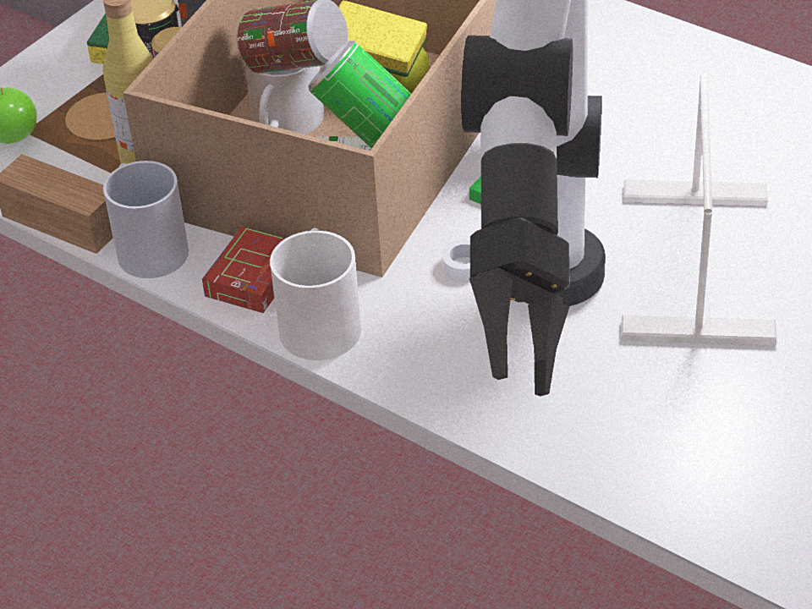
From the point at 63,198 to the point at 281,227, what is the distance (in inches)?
9.68

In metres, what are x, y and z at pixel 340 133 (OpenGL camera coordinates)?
(-0.078, 0.204, -2.249)

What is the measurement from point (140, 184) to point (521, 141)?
64.5cm

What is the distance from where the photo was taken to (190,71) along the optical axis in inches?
85.19

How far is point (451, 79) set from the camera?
210.4 centimetres

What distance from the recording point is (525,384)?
193.9 centimetres

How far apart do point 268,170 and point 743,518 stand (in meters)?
0.628

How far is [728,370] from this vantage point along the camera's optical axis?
1.939 m

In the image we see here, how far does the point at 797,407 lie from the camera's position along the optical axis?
6.227 feet

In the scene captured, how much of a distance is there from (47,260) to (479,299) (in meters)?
1.862

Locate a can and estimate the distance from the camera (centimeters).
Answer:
[359, 92], 204.1 centimeters

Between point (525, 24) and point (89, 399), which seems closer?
point (525, 24)

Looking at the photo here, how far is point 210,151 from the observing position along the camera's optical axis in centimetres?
205.1

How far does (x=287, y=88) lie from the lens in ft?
7.206

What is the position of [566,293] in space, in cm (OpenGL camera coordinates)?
(16.9, 1.1, -200.0)

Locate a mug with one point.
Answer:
(317, 308)

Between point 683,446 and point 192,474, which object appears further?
point 192,474

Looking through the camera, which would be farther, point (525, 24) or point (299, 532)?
point (299, 532)

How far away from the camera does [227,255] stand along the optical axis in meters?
2.062
